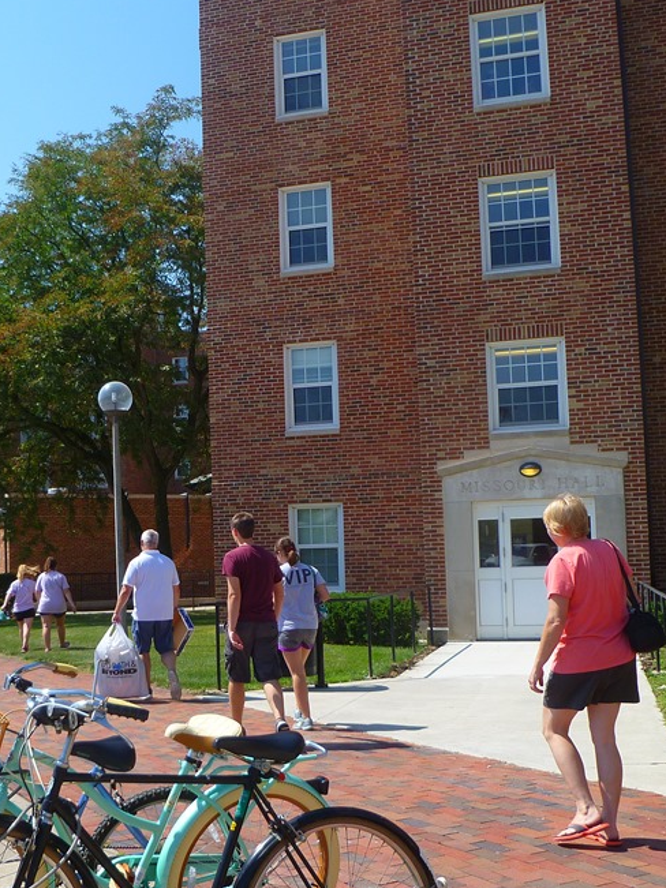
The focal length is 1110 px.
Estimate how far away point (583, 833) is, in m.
5.298
